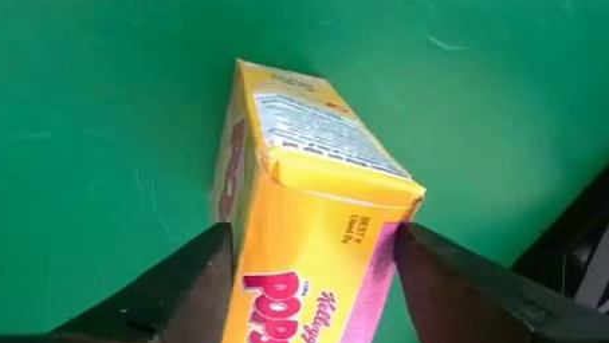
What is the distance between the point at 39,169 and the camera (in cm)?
20.5

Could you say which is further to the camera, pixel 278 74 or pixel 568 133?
pixel 568 133

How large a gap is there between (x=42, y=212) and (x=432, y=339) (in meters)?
0.203

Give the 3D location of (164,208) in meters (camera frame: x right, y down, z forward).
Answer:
(-0.073, 0.019, 0.222)

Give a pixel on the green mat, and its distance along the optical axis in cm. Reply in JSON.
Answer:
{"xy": [18, 54], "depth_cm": 18.1}

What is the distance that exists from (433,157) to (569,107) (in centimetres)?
7.1

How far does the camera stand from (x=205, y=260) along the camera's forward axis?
0.082 meters

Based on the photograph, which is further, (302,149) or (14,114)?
(14,114)

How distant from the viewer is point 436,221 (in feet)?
0.803

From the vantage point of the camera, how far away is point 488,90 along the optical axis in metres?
0.215

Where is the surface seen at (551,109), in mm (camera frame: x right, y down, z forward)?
(123, -31, 223)

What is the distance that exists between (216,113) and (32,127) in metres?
0.086

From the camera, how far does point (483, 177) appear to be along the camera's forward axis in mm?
236

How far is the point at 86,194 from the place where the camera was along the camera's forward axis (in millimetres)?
214

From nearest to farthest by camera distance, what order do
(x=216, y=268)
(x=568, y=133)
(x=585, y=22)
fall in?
(x=216, y=268) < (x=585, y=22) < (x=568, y=133)

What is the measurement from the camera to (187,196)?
0.221 m

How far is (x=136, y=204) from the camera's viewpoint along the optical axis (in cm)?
21.9

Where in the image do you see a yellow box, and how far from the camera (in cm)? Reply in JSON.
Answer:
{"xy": [307, 248], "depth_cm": 9.5}

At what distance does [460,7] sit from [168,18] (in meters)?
0.128
